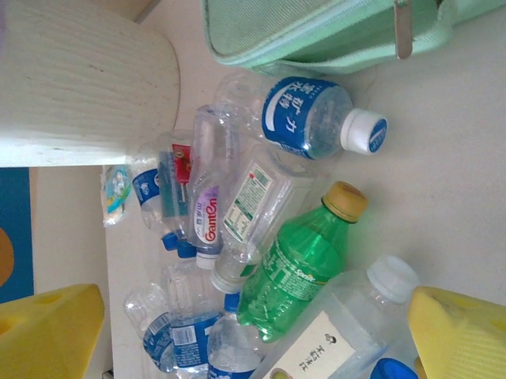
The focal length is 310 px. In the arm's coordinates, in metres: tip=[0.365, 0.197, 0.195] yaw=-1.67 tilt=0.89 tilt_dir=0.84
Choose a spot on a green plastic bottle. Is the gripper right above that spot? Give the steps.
Green plastic bottle: pixel (306, 256)
Going straight down, the gripper lands at: (434, 238)
Offset right in the image ≈ -0.073 m
Offset up in the image ≈ -0.015 m
Image right, in the arm's axes = (cos(yaw), sin(yaw)) = (cos(-1.67), sin(-1.67)) = (-0.099, -0.995)
Image up, in the arm's axes = (-sin(yaw), cos(yaw)) = (0.995, -0.099)
Move = offset right × image right + offset up × image up = -0.073 × (-0.099, -0.995) + (-0.015) × (0.995, -0.099) = (-0.008, 0.074) m
Goal = tip + move = (0.365, 0.197) + (-0.008, 0.074) = (0.357, 0.271) m
Length of the move = √((-0.008)² + 0.074²) = 0.074 m
Lined up (within 0.02 m)? 0.074 ≥ 0.02, so no
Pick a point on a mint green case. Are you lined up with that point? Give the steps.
Mint green case: pixel (278, 37)
Going straight down, the gripper lands at: (434, 238)
Offset right in the image ≈ -0.070 m
Offset up in the image ≈ 0.137 m
Image right, in the arm's axes = (cos(yaw), sin(yaw)) = (cos(-1.67), sin(-1.67)) = (-0.099, -0.995)
Image up, in the arm's axes = (-sin(yaw), cos(yaw)) = (0.995, -0.099)
Move = offset right × image right + offset up × image up = -0.070 × (-0.099, -0.995) + 0.137 × (0.995, -0.099) = (0.143, 0.056) m
Goal = tip + move = (0.365, 0.197) + (0.143, 0.056) = (0.508, 0.253) m
Length of the move = √(0.143² + 0.056²) = 0.154 m
Lined up (within 0.02 m)? 0.154 ≥ 0.02, so no
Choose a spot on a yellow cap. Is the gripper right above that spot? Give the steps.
Yellow cap: pixel (343, 199)
Going straight down, the gripper lands at: (434, 238)
Offset right in the image ≈ -0.048 m
Offset up in the image ≈ 0.027 m
Image right, in the arm's axes = (cos(yaw), sin(yaw)) = (cos(-1.67), sin(-1.67)) = (-0.099, -0.995)
Image up, in the arm's axes = (-sin(yaw), cos(yaw)) = (0.995, -0.099)
Move = offset right × image right + offset up × image up = -0.048 × (-0.099, -0.995) + 0.027 × (0.995, -0.099) = (0.032, 0.045) m
Goal = tip + move = (0.365, 0.197) + (0.032, 0.045) = (0.397, 0.242) m
Length of the move = √(0.032² + 0.045²) = 0.055 m
Lined up (within 0.02 m)? 0.055 ≥ 0.02, so no
